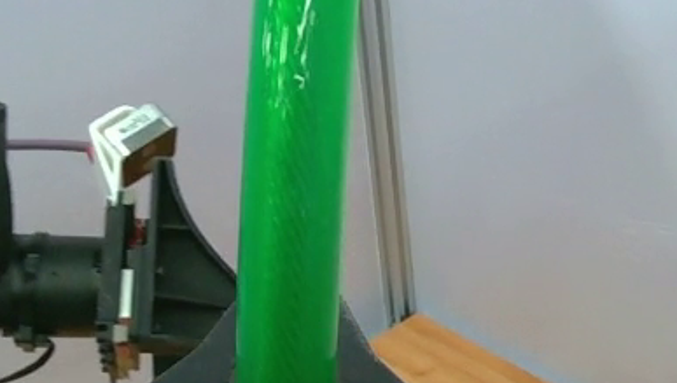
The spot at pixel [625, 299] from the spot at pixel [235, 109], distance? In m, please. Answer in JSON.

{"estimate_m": 0.446}

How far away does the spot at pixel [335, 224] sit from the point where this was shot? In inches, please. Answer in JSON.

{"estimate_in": 3.4}

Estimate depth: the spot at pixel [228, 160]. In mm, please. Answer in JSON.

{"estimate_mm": 825}

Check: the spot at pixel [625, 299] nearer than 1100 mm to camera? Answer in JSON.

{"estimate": true}

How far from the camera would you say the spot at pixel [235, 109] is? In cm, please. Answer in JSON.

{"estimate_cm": 81.3}

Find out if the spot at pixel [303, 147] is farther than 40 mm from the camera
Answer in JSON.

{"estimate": true}

